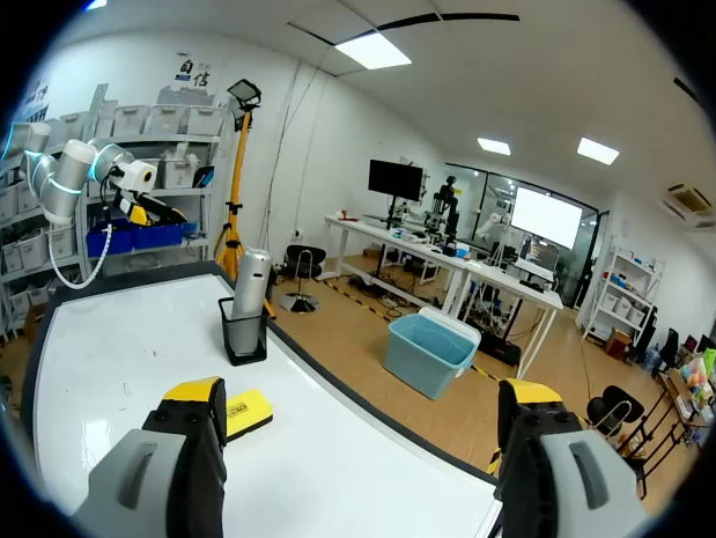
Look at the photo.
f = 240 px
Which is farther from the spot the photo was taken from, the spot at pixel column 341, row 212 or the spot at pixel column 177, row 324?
the spot at pixel column 341, row 212
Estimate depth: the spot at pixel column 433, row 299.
9.6 ft
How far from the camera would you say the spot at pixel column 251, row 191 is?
7.8 ft
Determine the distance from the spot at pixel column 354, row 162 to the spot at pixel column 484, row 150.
9.9 ft
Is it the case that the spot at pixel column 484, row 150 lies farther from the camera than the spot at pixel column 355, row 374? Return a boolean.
true
